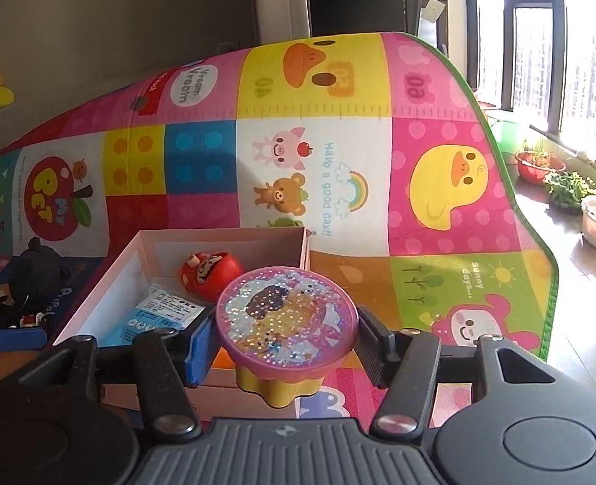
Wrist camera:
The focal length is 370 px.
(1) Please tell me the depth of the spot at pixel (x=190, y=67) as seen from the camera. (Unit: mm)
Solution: Its depth is about 516 millimeters.
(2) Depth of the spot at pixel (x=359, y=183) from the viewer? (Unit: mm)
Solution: Close to 485 millimeters.
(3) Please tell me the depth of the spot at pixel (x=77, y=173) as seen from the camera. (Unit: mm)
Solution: Approximately 488 millimeters.
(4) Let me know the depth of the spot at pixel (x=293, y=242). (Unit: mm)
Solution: Estimated at 403 millimeters.
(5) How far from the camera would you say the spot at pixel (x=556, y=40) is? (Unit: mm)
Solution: Estimated at 1779 millimeters.
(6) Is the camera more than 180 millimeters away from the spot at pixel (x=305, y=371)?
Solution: No.
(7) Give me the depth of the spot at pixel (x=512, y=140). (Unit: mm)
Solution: I'd say 2217 millimeters.
